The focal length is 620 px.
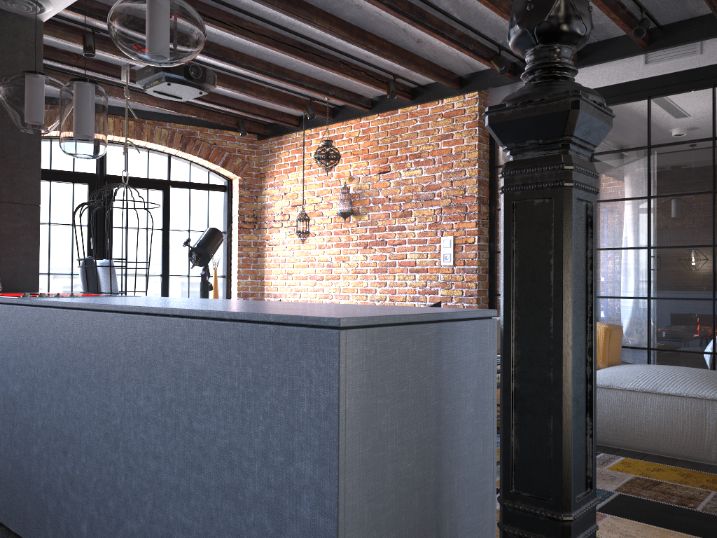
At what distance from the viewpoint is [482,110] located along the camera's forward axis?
17.7 ft

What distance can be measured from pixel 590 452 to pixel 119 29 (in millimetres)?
2090

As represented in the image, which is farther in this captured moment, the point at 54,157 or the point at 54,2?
the point at 54,157

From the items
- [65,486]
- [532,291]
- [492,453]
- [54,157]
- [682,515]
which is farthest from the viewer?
[54,157]

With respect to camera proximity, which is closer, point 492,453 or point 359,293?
point 492,453

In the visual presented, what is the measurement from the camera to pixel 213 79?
13.6 ft

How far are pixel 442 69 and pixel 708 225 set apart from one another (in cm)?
238

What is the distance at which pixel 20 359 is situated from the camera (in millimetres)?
2192

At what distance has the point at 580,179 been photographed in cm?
122

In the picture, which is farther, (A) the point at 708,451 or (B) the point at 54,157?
(B) the point at 54,157

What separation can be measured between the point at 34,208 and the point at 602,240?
3973 millimetres

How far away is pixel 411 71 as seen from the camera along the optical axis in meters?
5.32

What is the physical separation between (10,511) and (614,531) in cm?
219

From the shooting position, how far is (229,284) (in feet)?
24.0

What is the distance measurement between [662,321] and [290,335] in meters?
4.04

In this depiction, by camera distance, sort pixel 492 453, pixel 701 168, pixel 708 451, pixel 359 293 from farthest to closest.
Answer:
1. pixel 359 293
2. pixel 701 168
3. pixel 708 451
4. pixel 492 453

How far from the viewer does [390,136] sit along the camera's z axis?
19.7ft

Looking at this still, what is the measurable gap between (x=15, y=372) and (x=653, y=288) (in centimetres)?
415

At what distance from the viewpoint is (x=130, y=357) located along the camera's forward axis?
5.54 ft

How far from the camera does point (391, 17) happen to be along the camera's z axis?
14.0 ft

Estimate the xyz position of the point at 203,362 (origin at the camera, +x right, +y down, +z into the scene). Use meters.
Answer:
(-0.37, 0.21, 1.47)

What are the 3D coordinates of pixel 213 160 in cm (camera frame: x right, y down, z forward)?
(-163, -126, 699)

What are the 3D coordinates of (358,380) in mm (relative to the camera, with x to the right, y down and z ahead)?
(1, 210, 1217)
